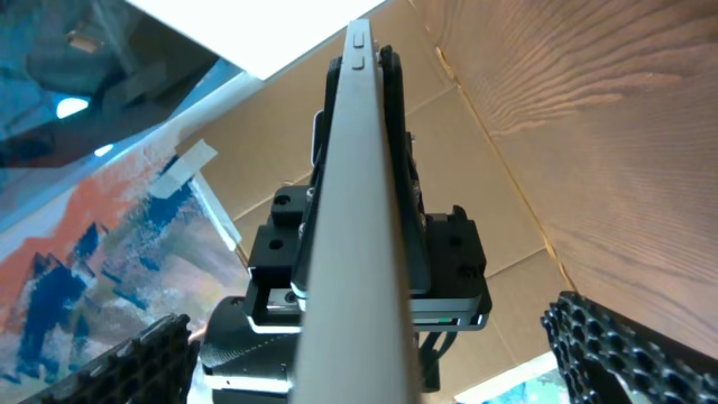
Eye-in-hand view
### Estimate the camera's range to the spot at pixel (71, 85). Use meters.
It's 0.629 metres away.

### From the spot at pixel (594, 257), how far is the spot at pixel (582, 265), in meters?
Approximately 0.080 metres.

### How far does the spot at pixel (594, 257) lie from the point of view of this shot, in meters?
Maybe 0.542 metres.

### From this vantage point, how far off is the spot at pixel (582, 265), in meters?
I'd say 0.613 metres.

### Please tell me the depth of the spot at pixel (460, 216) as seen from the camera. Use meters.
I'd say 0.168 metres.

